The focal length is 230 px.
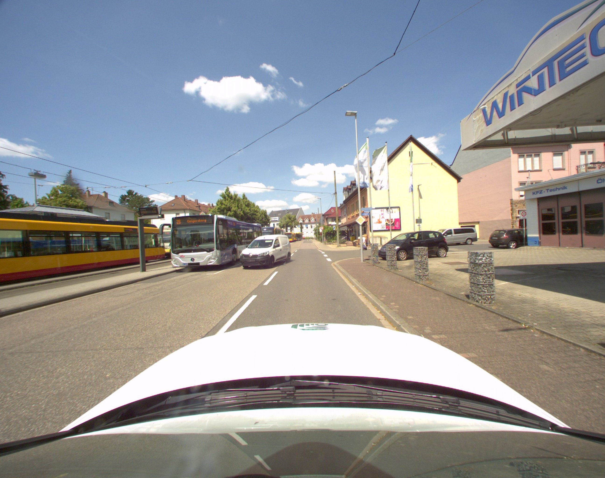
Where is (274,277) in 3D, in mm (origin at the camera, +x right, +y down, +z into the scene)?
(-1274, 1558, 9038)

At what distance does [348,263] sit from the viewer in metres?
12.0

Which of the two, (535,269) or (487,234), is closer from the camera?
(535,269)

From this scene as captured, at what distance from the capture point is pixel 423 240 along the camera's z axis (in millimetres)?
12406

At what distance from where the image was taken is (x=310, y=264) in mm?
13109

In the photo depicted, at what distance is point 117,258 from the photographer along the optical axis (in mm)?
15597

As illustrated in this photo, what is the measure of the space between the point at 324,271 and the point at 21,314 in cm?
907

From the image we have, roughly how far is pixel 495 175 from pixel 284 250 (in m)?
32.3

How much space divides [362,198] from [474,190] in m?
18.2

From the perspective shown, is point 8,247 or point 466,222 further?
point 466,222

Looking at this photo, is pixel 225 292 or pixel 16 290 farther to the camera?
pixel 16 290

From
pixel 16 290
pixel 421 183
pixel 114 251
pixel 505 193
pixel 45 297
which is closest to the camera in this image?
pixel 45 297

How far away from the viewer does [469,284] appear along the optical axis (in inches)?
183

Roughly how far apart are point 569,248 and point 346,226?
24392 mm

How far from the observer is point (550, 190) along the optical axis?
13901mm

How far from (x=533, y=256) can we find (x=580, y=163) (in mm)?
29301

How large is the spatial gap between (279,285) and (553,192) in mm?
17584

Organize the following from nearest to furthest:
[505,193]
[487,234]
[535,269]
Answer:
1. [535,269]
2. [505,193]
3. [487,234]

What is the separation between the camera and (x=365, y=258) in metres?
15.3

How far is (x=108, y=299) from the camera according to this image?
20.8 ft

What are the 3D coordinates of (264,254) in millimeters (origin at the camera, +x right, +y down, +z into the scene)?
(-2228, 888, 11992)

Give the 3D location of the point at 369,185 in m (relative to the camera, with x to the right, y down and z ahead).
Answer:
(3.93, -3.24, 14.17)

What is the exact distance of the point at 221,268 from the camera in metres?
12.5
